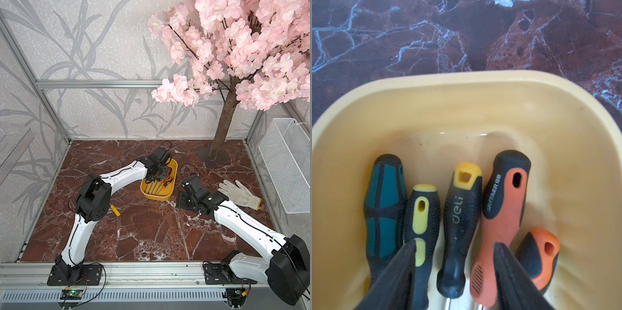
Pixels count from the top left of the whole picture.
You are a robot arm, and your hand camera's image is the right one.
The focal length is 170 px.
> How much space is there between your fingertips and the black-and-yellow screwdriver at [461, 214]? I need it in centimeters. No need to be exact. Format: JSON
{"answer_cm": 3}
